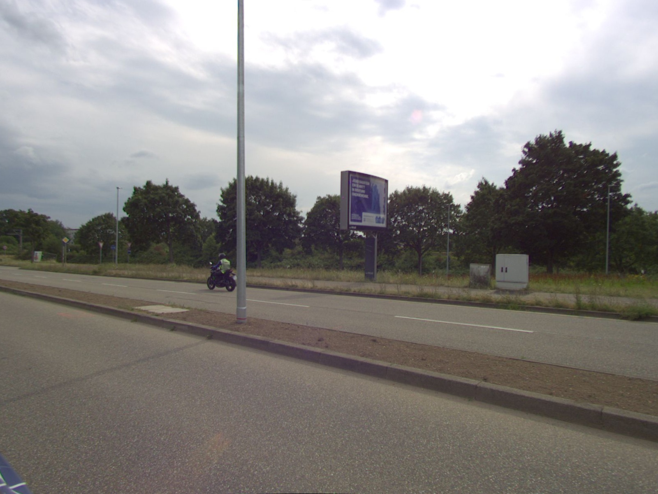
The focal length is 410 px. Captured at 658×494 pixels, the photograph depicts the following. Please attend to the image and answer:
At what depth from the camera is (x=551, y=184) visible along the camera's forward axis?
128 ft

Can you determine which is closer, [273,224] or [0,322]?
[0,322]

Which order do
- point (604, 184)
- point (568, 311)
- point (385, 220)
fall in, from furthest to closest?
point (604, 184)
point (385, 220)
point (568, 311)

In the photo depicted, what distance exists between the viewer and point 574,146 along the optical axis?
42.4m

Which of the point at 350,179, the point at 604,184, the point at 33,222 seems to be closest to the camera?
the point at 350,179

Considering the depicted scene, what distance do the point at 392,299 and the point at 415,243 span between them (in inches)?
1776

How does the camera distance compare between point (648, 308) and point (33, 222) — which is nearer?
point (648, 308)

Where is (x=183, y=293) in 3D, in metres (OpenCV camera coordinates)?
(-6.04, 1.88, 16.68)

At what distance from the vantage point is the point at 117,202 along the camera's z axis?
42620 millimetres

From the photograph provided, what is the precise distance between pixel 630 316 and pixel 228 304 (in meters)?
10.9

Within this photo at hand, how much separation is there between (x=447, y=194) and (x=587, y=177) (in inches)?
806

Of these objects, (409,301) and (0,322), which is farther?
(409,301)

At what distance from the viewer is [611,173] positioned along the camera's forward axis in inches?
1572

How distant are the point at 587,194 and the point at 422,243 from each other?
788 inches

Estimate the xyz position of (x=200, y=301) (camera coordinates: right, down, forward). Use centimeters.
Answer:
(-424, 176, 1329)

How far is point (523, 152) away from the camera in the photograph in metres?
44.3

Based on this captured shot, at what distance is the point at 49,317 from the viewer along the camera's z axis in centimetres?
942

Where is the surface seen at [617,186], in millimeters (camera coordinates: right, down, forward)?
(28734, -5862, 42414)

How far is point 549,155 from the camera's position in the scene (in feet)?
137

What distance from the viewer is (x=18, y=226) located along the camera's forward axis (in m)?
56.5

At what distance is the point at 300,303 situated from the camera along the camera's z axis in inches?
521

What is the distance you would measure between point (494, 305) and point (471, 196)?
5234cm

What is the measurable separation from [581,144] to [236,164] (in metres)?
45.0
